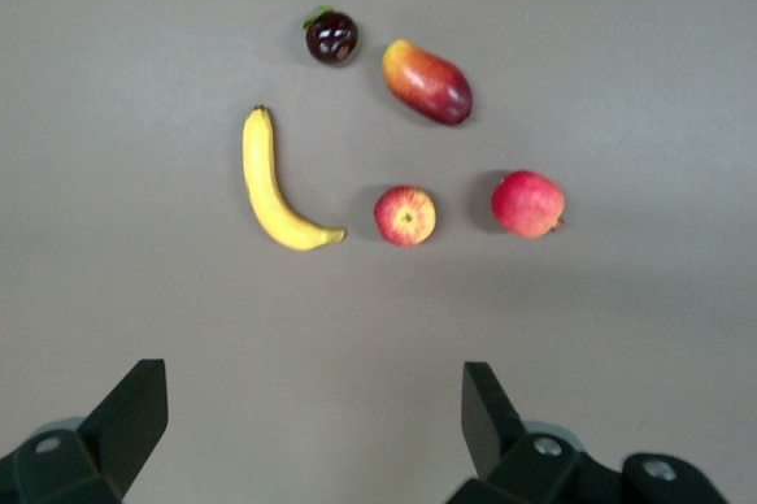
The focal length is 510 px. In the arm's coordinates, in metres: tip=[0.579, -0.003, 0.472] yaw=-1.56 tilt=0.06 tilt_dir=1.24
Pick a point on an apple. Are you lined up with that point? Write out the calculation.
Apple: pixel (403, 211)
Going straight down, the gripper lands at: (358, 220)
Offset right in the picture ≈ 0.053 m
Offset up in the picture ≈ 0.017 m
Picture right, in the arm's axes = (cos(yaw), sin(yaw)) = (cos(-1.56), sin(-1.56)) = (0.011, -1.000)
Picture up, in the arm's axes = (-sin(yaw), cos(yaw)) = (1.000, 0.011)
Move = offset right × picture right + offset up × picture up = 0.053 × (0.011, -1.000) + 0.017 × (1.000, 0.011) = (0.018, -0.053) m
Goal = tip + move = (0.579, -0.003) + (0.018, -0.053) = (0.597, -0.056) m
Distance to move = √(0.018² + (-0.053)²) = 0.056 m
Lined up (within 0.02 m)? 0.056 ≥ 0.02, so no
